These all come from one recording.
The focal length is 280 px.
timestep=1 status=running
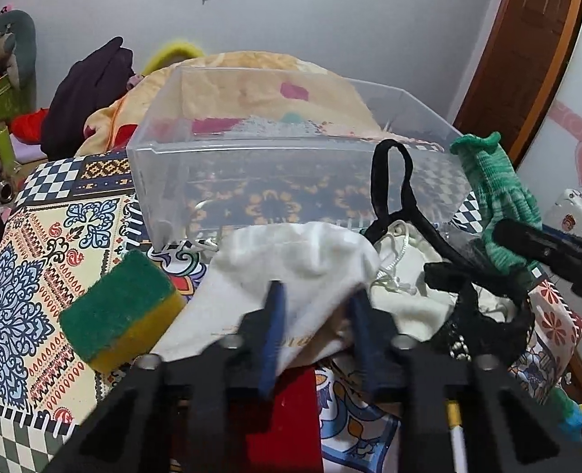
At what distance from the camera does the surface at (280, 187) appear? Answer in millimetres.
158 millimetres.

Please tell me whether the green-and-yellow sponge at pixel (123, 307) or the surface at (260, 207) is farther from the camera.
The surface at (260, 207).

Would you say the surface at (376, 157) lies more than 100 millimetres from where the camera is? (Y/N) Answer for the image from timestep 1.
Y.

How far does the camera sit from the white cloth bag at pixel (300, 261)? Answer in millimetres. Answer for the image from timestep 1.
125 millimetres.

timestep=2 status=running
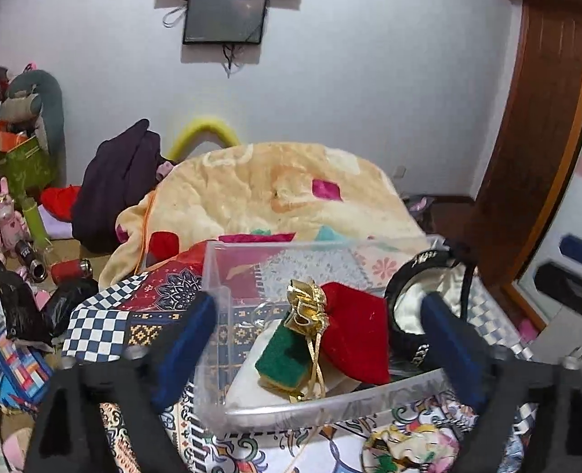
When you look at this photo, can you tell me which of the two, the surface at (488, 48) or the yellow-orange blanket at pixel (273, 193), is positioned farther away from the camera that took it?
The surface at (488, 48).

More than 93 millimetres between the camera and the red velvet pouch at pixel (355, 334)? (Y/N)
Y.

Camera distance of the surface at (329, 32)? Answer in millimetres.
1192 millimetres.

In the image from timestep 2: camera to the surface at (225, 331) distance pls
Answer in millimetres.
263 millimetres.

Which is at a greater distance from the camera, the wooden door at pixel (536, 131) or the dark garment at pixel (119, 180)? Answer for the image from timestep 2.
The wooden door.

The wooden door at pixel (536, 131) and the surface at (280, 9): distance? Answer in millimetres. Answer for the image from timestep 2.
1887 millimetres.

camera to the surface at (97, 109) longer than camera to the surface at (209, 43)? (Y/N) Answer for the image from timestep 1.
N.

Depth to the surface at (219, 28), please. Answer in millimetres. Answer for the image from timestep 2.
1025 millimetres.

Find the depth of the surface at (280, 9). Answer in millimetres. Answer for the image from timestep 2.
1075 millimetres.

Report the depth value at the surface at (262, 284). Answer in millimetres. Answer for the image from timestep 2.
290 millimetres.

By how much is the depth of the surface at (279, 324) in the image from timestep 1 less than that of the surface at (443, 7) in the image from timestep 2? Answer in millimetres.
1021 millimetres.

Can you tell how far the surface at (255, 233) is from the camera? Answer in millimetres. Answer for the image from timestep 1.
139 millimetres.

